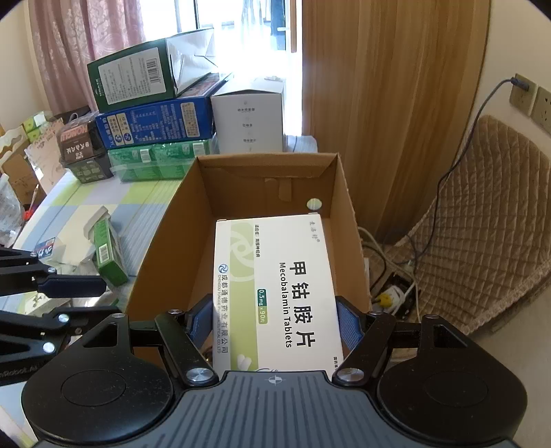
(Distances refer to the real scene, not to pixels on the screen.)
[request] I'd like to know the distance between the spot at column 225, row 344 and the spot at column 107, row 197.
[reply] approx. 62.5 cm
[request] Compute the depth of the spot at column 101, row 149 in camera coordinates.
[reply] approx. 53.4 cm
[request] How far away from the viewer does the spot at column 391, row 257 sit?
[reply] approx. 83.8 cm
